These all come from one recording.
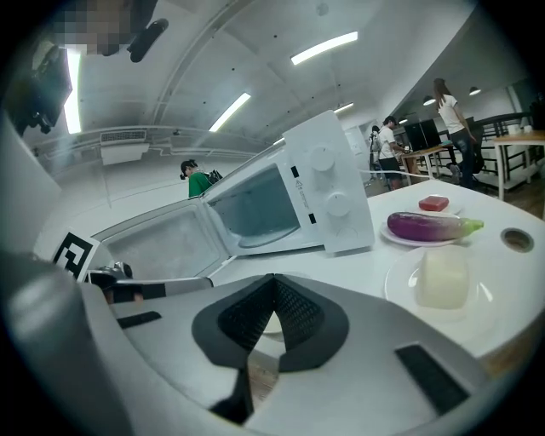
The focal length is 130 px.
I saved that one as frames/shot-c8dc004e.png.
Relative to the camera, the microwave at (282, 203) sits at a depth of 56.3 centimetres.
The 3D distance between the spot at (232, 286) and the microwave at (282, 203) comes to 50.0 centimetres.
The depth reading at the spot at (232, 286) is 7.7 centimetres.
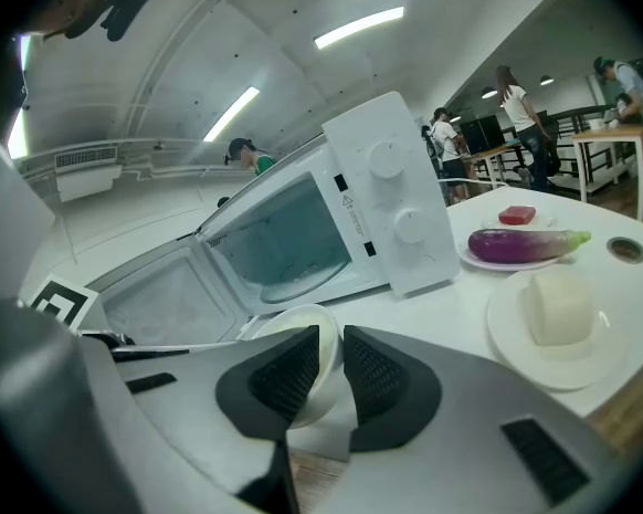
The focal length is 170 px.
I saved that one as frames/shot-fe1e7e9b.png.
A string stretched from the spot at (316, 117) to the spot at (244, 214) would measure 550.0 centimetres.
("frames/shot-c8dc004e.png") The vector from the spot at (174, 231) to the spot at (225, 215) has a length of 18.9 centimetres.
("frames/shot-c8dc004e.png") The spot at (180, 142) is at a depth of 254.4 centimetres.
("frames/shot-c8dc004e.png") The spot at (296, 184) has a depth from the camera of 25.3 centimetres.
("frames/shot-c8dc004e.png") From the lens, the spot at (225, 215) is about 46.3 centimetres away.
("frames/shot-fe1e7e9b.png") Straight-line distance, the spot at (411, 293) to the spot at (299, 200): 40.5 centimetres.
